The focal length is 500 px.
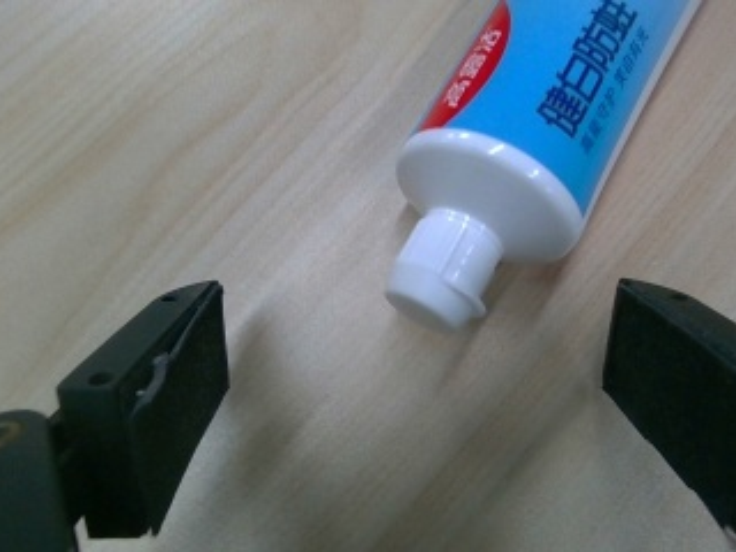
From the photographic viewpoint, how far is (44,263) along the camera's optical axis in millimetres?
118

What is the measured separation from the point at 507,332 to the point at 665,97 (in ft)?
0.243

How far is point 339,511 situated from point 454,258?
5.9 cm

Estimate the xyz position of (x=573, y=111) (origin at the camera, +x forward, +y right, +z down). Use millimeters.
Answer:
(85, 35, -28)

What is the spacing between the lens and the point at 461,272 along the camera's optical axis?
0.086 meters

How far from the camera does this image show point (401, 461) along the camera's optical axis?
0.349 ft

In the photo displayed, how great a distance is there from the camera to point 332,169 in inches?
4.83

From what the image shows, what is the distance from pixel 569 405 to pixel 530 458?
0.56 inches

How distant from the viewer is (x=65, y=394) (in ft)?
0.197

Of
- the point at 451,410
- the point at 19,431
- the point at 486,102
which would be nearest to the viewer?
the point at 19,431

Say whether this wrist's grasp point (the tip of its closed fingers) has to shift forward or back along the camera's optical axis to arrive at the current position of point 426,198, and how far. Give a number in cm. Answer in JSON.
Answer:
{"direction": "back", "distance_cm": 1.9}

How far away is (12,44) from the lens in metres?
0.133

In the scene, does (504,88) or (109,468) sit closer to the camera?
(109,468)

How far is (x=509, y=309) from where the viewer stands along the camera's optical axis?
4.47 inches

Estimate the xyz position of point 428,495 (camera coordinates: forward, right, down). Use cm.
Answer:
(10.4, 1.3, 4.6)

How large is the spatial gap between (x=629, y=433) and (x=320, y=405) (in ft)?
0.219

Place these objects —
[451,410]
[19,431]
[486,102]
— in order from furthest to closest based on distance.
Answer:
[451,410], [486,102], [19,431]

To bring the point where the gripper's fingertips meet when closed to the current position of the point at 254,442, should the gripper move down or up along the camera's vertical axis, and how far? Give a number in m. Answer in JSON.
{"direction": "down", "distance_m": 0.030}

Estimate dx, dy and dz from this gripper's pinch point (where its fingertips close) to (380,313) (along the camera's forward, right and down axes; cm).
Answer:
(0.1, -0.7, 0.2)

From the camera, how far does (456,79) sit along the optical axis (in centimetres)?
9.2

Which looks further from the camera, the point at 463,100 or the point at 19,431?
the point at 463,100

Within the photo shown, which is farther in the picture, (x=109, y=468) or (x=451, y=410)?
(x=451, y=410)

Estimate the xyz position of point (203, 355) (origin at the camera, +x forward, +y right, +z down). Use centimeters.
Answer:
(8.3, -2.7, 1.3)

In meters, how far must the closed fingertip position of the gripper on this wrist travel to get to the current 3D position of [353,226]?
0.024

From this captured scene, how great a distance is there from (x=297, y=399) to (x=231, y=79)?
0.273 ft

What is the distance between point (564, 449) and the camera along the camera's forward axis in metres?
0.106
